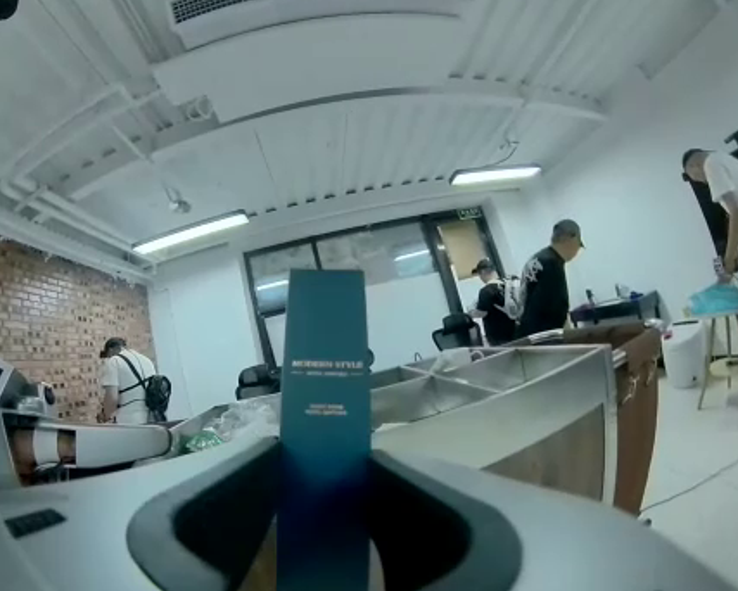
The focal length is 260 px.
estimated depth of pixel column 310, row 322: 10.6cm.
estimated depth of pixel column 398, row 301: 336.1cm.
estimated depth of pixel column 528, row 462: 26.5cm.
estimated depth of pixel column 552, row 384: 29.5cm.
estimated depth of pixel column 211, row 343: 264.1cm.
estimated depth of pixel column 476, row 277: 349.0cm.
